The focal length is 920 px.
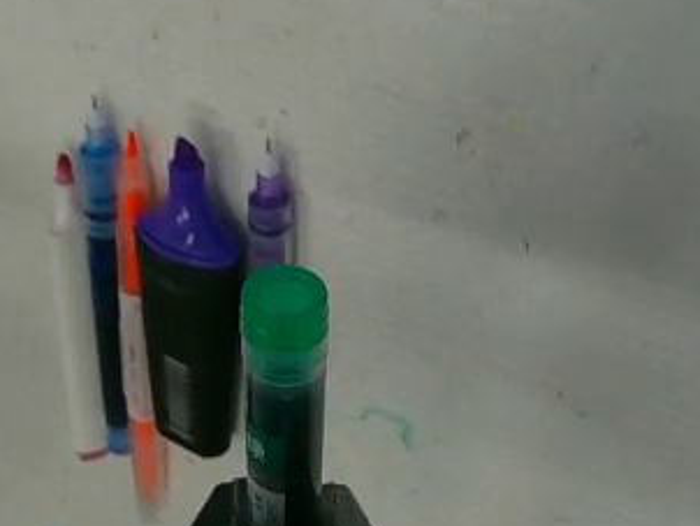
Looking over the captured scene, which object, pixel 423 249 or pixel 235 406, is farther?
pixel 235 406

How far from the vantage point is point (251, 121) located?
0.192 metres

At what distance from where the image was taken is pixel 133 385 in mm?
253

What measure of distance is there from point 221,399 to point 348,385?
0.118ft

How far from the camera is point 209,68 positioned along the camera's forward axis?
0.190 meters

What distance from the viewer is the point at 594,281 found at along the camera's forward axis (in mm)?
175

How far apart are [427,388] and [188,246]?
0.063 m

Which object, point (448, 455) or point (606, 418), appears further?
point (448, 455)

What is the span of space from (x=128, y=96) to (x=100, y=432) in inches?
4.82

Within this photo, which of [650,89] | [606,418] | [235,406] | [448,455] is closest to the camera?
[650,89]

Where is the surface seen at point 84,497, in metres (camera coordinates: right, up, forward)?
(-0.098, -0.086, 0.328)

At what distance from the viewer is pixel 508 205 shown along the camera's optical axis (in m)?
0.174

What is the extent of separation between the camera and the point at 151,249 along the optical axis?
0.672 feet

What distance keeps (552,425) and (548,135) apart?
69 millimetres

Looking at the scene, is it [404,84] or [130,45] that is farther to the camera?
[130,45]

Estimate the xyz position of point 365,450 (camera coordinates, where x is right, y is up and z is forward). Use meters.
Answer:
(0.004, -0.049, 0.235)

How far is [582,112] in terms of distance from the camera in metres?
0.158

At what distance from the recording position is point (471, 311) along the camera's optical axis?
19.3cm

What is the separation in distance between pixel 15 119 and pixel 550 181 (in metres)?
0.137

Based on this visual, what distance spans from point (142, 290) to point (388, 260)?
6.5 centimetres

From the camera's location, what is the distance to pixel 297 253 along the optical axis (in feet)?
0.678

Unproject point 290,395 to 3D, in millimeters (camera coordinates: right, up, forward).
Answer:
(-7, -15, 105)

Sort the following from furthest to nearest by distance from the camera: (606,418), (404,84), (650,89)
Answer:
(606,418)
(404,84)
(650,89)
